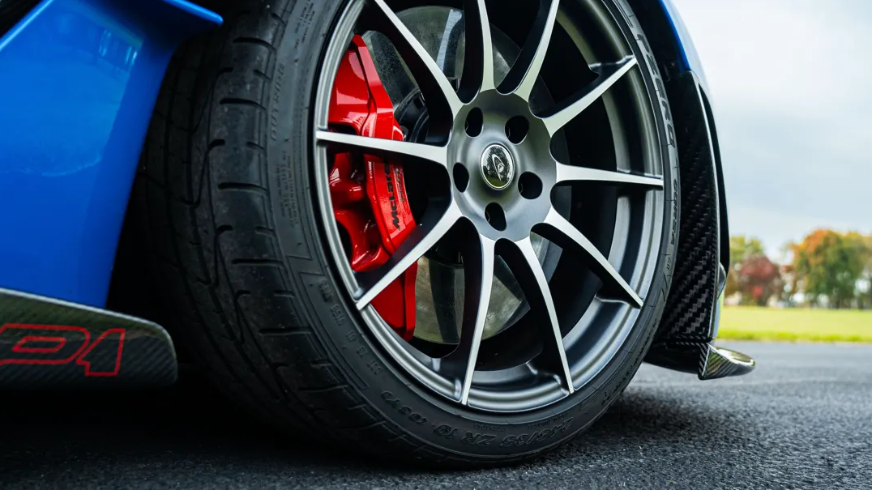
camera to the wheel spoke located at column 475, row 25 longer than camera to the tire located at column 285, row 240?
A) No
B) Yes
B

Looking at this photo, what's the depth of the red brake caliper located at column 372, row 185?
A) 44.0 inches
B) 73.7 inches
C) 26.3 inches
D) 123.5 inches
A

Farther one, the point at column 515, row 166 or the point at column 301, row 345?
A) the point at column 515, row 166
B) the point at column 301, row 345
A

